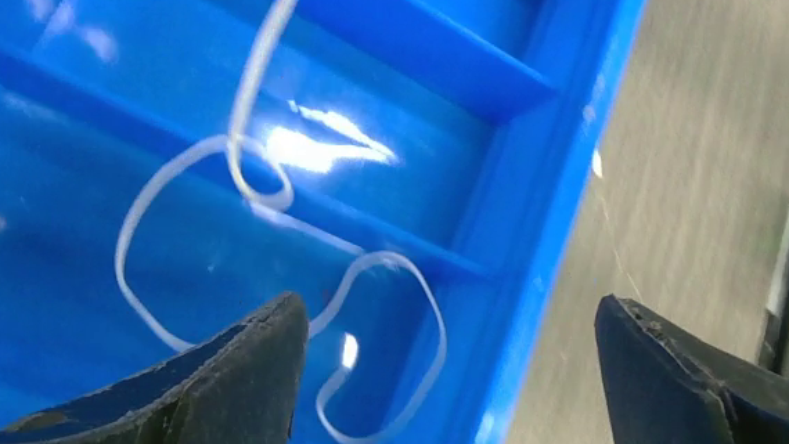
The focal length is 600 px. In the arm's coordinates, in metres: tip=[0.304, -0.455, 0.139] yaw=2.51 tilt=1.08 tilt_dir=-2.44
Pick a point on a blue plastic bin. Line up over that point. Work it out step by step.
Blue plastic bin: pixel (74, 11)
Where the gripper would land: (352, 317)
Error right in the picture ≈ -0.109 m
Error up in the picture ≈ 0.111 m
Picture right, in the arm's axes = (cos(yaw), sin(yaw)) = (cos(2.51), sin(2.51)) = (-0.807, 0.590)
Picture up, in the arm's axes = (-sin(yaw), cos(yaw)) = (-0.590, -0.807)
Move = error right · picture right + error up · picture up = -0.109 · (-0.807, 0.590) + 0.111 · (-0.590, -0.807) = (0.022, -0.154) m
Goal = tip + move = (0.304, -0.455) + (0.022, -0.154) = (0.326, -0.609) m
Distance to move = √(0.022² + (-0.154)²) = 0.156 m
Lined up to begin with (within 0.02 m)? 0.156 ≥ 0.02, so no
